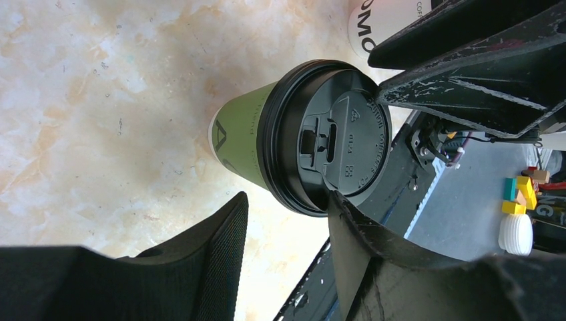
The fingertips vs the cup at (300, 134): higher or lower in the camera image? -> lower
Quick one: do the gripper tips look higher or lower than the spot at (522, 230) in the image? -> higher
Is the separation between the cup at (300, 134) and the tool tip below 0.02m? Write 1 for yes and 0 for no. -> 0
